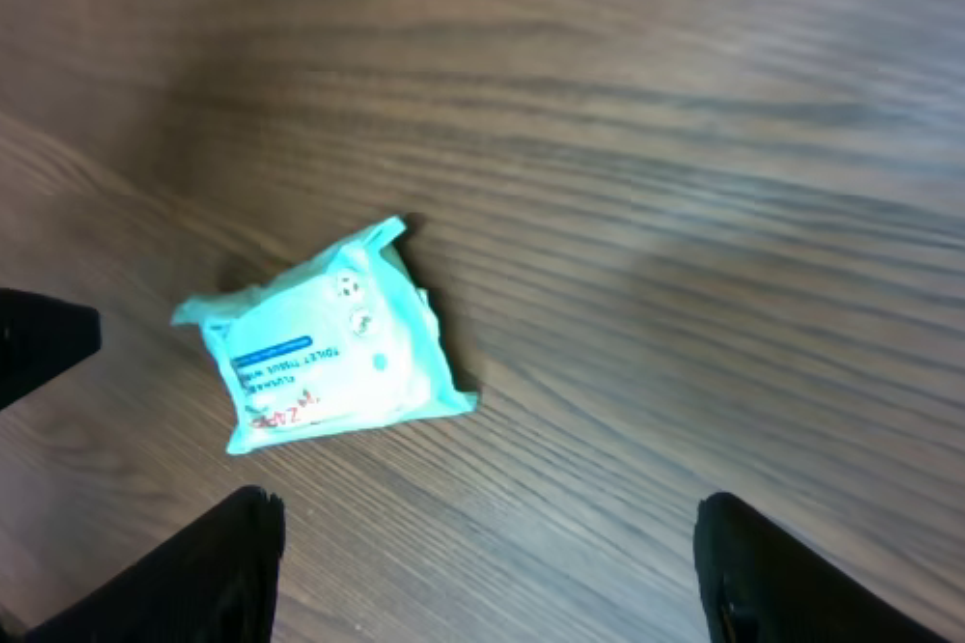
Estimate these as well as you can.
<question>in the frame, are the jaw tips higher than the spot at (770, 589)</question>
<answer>Yes</answer>
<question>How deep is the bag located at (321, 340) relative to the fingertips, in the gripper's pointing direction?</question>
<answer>13.5 centimeters</answer>
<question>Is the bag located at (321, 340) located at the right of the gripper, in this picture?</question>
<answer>No</answer>
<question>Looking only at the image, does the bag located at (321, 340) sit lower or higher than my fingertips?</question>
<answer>Higher</answer>
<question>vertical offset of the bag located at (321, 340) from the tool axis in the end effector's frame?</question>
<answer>Down by 4.4 centimeters</answer>
